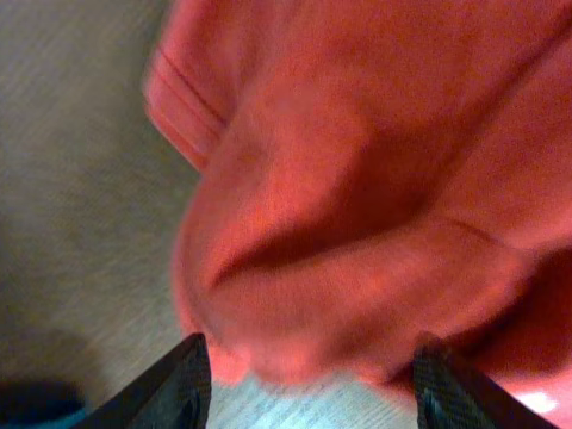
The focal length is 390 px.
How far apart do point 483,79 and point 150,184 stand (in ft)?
0.443

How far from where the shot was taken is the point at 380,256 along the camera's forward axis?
13.6 centimetres

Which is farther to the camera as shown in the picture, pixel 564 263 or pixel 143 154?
pixel 143 154

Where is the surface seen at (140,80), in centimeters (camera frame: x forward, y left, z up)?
(15.5, 5.7, 5.2)

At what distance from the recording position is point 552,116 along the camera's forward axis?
12.5 cm

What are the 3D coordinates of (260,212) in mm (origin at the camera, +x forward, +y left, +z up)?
(140, 9, 1)

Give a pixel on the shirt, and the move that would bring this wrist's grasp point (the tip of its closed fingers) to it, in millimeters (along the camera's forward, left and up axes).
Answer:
(410, 215), offset (47, -41, 34)

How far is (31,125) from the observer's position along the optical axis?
16.4cm

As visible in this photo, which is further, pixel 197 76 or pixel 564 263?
pixel 197 76

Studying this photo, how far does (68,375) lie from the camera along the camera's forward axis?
0.185m

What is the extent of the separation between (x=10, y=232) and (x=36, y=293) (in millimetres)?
29

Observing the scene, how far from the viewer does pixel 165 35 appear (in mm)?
147

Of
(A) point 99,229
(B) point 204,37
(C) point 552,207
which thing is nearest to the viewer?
(C) point 552,207

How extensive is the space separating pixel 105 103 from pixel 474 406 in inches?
6.31

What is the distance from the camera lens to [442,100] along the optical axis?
0.459ft

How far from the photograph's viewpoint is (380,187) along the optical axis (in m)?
0.144

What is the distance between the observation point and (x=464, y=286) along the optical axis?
0.426ft
